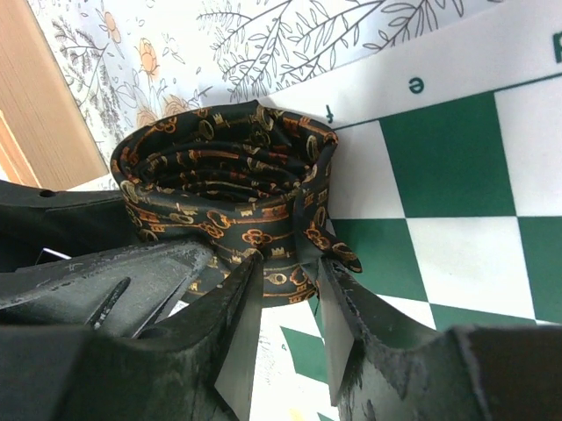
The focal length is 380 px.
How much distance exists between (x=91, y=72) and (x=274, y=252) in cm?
21.7

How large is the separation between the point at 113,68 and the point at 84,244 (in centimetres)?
12.1

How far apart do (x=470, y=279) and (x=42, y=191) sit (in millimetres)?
202

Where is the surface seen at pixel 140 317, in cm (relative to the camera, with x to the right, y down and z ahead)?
(-6.2, 4.7, 16.8)

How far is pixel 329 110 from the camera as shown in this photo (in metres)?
0.140

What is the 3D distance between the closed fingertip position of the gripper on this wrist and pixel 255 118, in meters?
0.062

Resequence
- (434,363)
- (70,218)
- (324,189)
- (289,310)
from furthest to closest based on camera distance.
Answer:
(289,310) > (70,218) > (324,189) > (434,363)

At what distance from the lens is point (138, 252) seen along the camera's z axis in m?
0.152

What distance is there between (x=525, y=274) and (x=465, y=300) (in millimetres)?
25

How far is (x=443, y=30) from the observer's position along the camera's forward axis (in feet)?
0.333

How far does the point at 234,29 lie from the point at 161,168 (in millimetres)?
65

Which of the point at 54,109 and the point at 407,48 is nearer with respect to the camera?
the point at 407,48

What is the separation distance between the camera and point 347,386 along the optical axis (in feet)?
0.255

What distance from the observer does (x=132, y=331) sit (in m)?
0.171

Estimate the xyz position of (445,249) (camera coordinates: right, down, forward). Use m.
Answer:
(0.057, 0.014, 0.130)

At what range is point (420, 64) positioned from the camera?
0.360 feet

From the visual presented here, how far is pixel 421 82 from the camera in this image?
0.112 meters

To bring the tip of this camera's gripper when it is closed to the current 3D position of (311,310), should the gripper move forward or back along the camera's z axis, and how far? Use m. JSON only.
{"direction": "forward", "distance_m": 0.059}

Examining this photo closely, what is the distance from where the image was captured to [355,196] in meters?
0.149

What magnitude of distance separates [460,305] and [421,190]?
46 mm

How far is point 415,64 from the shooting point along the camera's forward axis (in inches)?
4.36

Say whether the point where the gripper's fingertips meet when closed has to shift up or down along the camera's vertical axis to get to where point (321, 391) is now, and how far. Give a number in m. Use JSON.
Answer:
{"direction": "down", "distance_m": 0.097}

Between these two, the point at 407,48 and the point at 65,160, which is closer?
the point at 407,48

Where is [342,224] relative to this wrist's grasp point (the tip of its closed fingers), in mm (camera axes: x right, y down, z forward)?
(23, -14, 12)

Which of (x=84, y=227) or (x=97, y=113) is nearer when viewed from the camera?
(x=84, y=227)

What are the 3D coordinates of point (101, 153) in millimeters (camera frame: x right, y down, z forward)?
(-156, -49, 334)

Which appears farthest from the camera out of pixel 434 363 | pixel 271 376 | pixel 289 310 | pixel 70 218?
pixel 271 376
